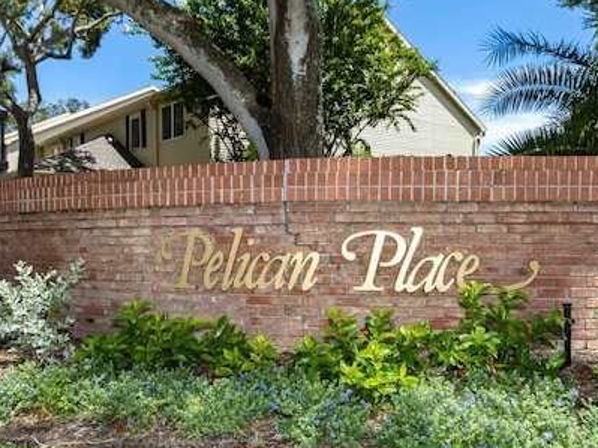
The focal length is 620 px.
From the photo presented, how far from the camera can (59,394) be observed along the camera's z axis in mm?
4556

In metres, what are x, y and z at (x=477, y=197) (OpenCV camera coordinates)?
(1.46, -0.22, 5.04)

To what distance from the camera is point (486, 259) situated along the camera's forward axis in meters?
5.08

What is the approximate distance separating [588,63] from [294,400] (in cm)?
620

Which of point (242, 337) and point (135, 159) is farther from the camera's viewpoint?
point (135, 159)

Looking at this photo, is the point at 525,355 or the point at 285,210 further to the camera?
the point at 285,210

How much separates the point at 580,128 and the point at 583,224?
9.85 ft

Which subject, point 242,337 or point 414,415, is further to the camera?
point 242,337

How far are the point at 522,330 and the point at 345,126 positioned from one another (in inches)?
403

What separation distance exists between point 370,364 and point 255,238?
160 centimetres

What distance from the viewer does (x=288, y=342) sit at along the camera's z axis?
5.30 metres

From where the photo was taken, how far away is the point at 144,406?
4188 mm

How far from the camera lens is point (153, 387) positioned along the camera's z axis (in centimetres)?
455

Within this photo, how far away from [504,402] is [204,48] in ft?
18.7

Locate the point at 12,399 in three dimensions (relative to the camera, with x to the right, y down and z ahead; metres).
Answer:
(-2.03, 1.25, 4.49)

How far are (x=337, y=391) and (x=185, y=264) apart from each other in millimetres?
2040

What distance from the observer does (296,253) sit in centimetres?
529

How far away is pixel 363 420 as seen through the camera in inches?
156

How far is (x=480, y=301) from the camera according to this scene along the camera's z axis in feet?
16.7

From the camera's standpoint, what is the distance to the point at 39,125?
1047 inches

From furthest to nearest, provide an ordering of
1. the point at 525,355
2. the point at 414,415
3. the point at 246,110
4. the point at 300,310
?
1. the point at 246,110
2. the point at 300,310
3. the point at 525,355
4. the point at 414,415

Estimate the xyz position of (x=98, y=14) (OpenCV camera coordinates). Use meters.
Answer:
(-5.90, -6.16, 19.04)

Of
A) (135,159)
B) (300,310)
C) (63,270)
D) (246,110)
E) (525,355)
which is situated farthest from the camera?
(135,159)
